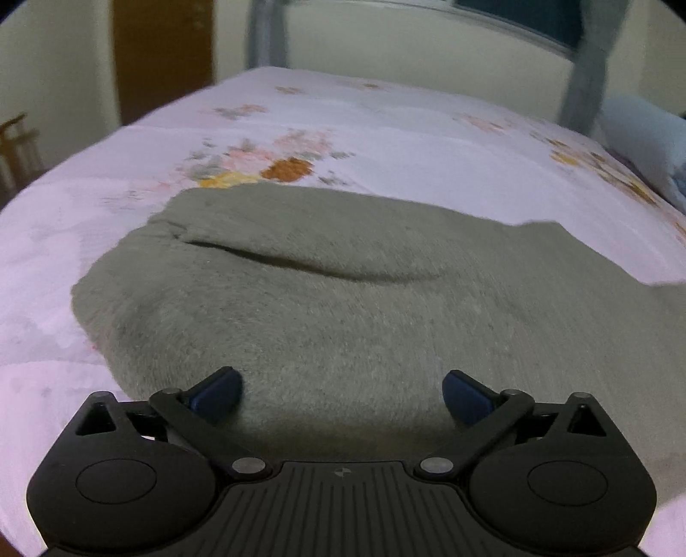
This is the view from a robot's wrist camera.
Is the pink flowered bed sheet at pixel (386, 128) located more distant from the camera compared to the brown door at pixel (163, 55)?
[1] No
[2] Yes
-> [1]
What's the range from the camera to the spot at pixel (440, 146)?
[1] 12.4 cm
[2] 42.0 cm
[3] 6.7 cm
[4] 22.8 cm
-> [2]
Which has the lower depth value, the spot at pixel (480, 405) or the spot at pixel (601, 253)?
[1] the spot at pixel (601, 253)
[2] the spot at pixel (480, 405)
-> [2]
